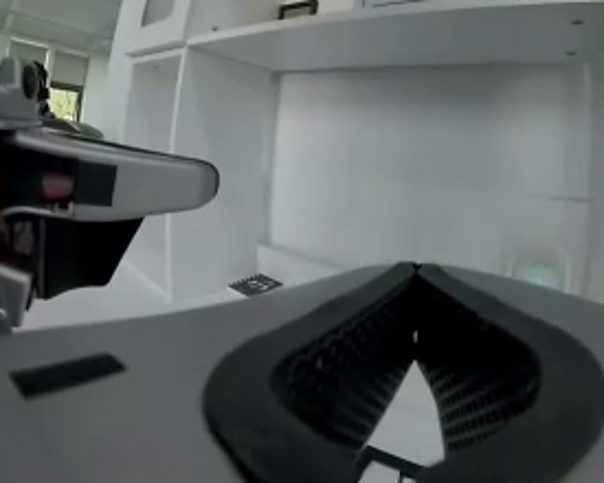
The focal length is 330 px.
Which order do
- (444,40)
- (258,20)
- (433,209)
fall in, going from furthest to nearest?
(258,20), (433,209), (444,40)

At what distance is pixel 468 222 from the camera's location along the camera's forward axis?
53.9 centimetres

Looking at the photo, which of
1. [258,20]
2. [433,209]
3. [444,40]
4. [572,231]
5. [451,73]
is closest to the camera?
[444,40]

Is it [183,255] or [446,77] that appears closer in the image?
[446,77]

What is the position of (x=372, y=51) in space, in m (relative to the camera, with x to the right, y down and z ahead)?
(0.099, -0.298, 0.464)

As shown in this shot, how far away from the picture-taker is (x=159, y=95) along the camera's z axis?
78.8 cm

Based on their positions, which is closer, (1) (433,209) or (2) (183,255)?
(1) (433,209)

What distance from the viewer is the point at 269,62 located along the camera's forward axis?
657 mm

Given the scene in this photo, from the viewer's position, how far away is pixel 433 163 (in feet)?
1.823

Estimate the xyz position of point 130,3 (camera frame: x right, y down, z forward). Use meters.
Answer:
(-0.950, -1.054, 1.398)

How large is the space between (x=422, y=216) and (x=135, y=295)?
2.276ft

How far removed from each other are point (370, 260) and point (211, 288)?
0.349m

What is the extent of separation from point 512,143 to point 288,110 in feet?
1.696

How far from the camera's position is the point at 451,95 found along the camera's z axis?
0.500m

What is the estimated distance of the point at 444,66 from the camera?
1.615ft

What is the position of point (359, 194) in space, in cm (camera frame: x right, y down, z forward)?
(11.3, -9.2, 67.9)

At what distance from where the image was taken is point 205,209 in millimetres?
728

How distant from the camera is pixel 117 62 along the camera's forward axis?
1479mm

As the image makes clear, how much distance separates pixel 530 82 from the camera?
401 mm

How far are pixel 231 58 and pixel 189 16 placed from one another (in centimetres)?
12.1

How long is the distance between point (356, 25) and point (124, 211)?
344 mm

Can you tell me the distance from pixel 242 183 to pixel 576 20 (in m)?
0.715
